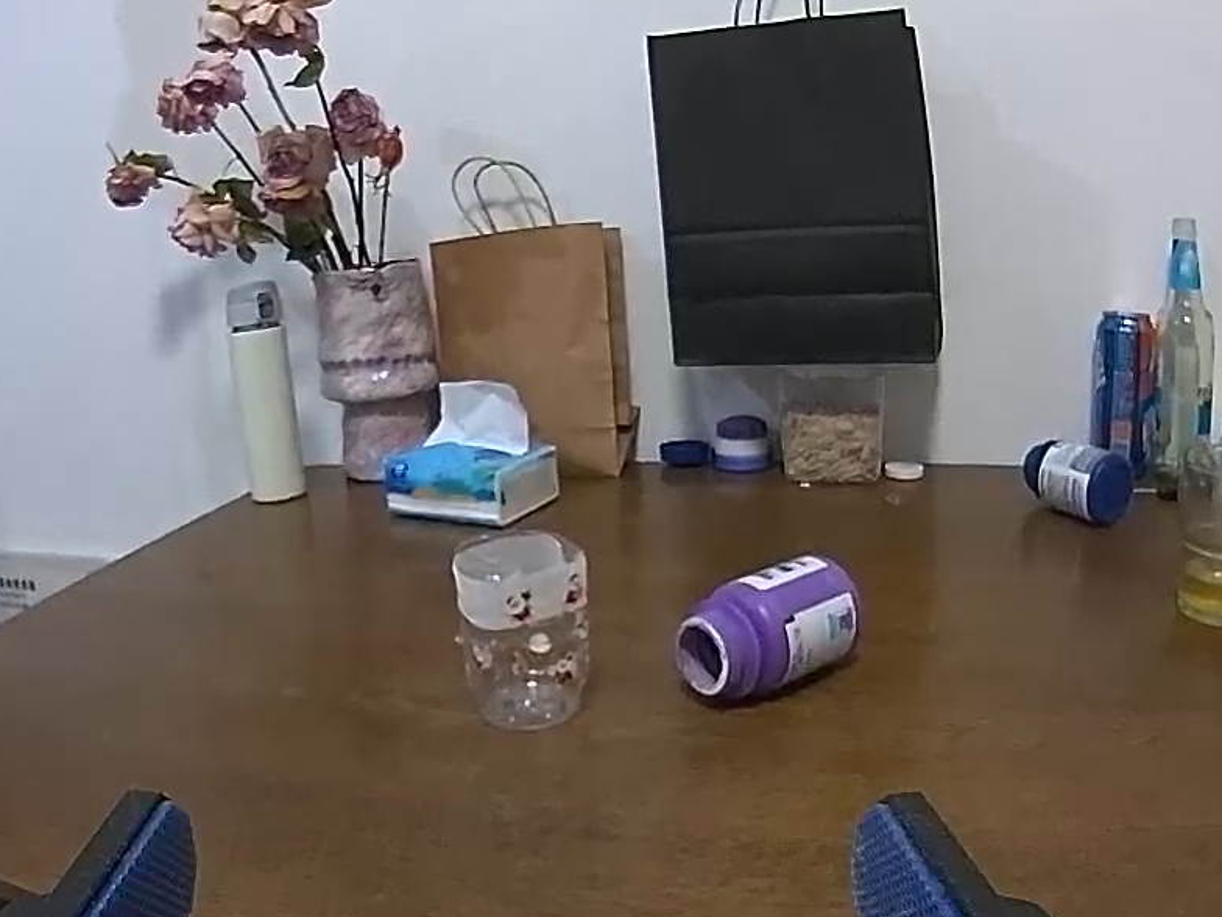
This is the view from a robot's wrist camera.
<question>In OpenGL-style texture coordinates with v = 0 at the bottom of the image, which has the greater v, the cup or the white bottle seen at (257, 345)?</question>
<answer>the white bottle</answer>
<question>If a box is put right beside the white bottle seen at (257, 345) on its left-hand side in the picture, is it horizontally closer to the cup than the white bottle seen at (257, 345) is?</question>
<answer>no</answer>
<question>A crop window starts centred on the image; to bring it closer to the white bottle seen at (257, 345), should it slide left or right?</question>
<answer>left</answer>
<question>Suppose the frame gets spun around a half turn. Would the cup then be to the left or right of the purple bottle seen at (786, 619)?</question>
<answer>right</answer>
